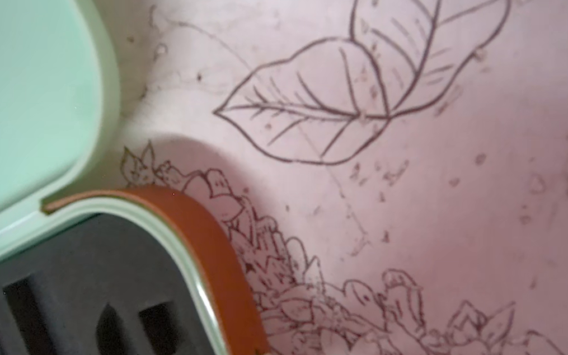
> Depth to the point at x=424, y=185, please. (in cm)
It's roughly 8.4 centimetres from the lens.
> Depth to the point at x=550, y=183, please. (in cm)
It's roughly 7.8 centimetres from the lens.
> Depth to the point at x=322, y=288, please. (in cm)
It's roughly 9.2 centimetres from the lens.
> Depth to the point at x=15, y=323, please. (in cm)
It's roughly 9.5 centimetres from the lens.
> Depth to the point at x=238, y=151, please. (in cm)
It's roughly 9.4 centimetres from the lens.
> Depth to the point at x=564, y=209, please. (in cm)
It's roughly 7.8 centimetres from the lens.
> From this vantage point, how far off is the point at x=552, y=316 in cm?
Maybe 8.0 centimetres.
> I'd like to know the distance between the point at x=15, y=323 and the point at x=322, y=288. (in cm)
approx 8.2 centimetres
